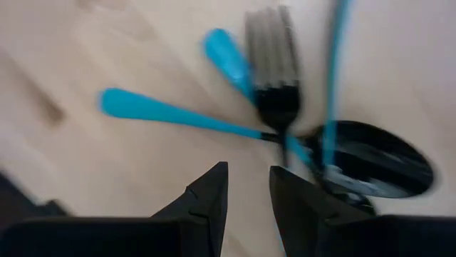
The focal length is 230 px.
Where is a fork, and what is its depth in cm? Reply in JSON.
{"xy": [271, 53], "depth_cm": 12.9}
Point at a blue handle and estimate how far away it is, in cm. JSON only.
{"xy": [224, 53], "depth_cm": 13.2}
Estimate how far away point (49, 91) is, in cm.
16.9
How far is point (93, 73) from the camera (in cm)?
15.8
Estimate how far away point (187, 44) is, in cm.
14.0
